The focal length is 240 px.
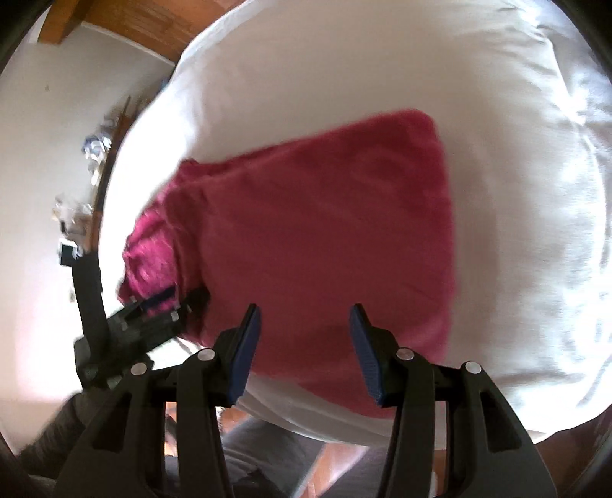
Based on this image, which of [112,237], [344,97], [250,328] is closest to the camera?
[250,328]

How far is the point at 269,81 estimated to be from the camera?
254 mm

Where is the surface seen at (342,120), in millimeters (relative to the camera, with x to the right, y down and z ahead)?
(38, -123, 193)

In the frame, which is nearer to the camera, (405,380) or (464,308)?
(405,380)

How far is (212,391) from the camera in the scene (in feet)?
0.208

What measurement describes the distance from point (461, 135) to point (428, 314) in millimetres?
141

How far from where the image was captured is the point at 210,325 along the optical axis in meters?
0.260

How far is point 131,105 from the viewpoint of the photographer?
6.843ft

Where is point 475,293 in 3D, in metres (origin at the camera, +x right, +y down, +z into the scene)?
(0.124, 0.028, 0.136)

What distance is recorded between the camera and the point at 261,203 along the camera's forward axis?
0.214 metres

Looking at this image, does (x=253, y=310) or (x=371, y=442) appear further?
(x=371, y=442)

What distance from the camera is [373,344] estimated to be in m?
0.086

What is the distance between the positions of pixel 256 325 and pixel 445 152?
177mm

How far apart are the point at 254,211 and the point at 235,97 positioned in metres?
0.214

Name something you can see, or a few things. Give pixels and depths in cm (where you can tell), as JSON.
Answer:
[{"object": "white sheet", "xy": [382, 69], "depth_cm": 17.0}, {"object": "wooden floor", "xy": [126, 23]}, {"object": "pants", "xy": [314, 229], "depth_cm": 19.2}]

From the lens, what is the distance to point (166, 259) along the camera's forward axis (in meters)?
0.332

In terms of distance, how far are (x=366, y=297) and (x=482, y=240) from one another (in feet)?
0.320

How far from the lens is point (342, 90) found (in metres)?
0.194
